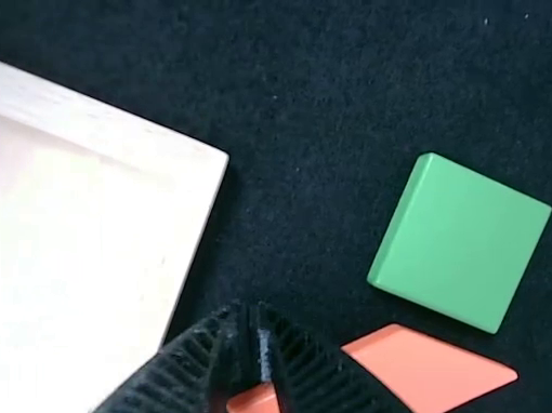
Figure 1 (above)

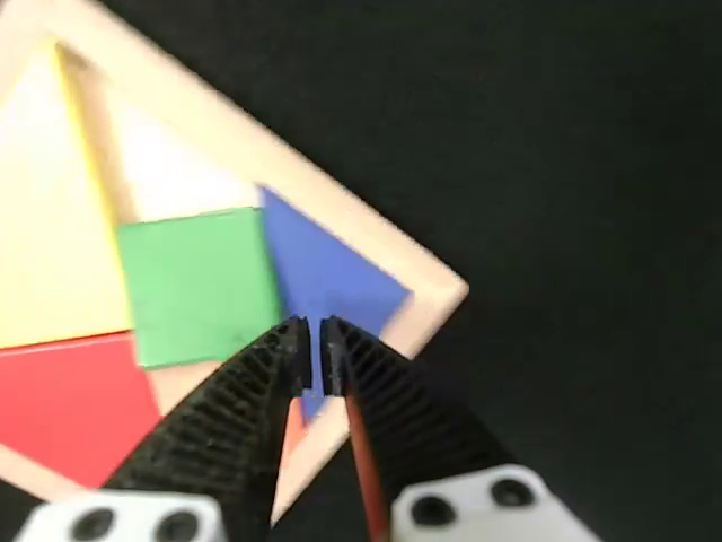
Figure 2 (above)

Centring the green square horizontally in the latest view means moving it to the right.
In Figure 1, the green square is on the right.
